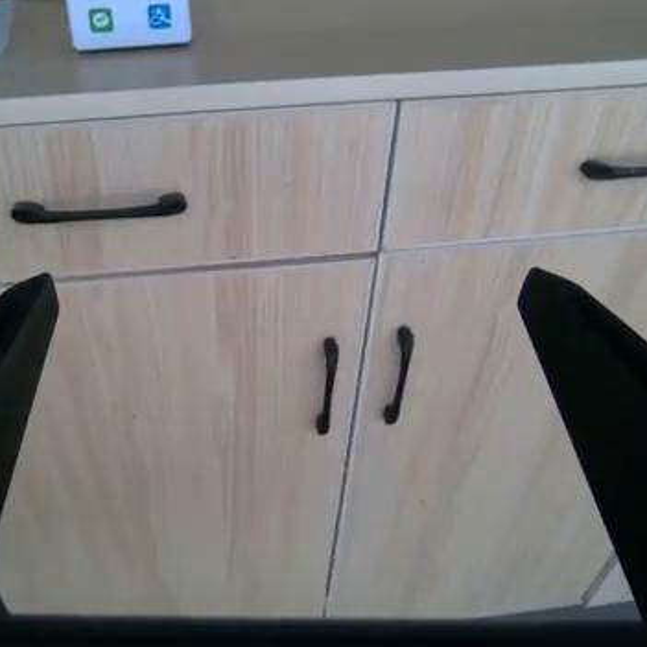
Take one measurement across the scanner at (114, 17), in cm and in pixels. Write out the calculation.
Real size: about 9.2 cm
Edges: (69, 17), (190, 17)
Size in the image = 190 - 69 = 121 px
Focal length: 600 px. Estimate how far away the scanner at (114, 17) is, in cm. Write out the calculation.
Depth = focal length * real size / size in the image = 600 * 9.2 / 121 = 45.6 cm
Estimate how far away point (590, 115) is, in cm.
46.7
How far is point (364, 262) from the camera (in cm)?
52.8
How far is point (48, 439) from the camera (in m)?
0.61
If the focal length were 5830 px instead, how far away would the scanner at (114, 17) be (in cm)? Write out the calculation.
Depth = focal length * real size / size in the image = 5830 * 9.2 / 121 = 443.3 cm
